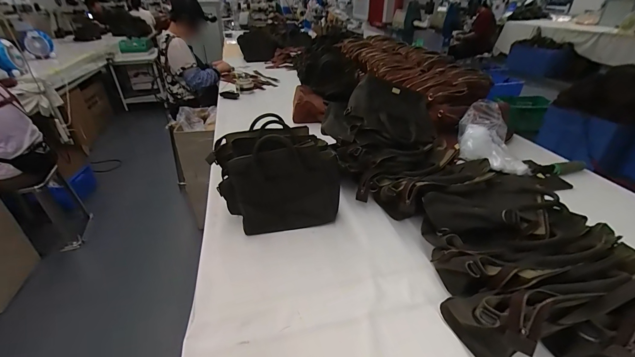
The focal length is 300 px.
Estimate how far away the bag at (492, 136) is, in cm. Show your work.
Opposite edges: (481, 99), (517, 175)
True span: about 29.0 cm
Apparent span = sqrt((517 - 481)^2 + (175 - 99)^2) = 84 px
Depth = focal length * true span / apparent span = 300 * 29.0 / 84 = 103.6 cm
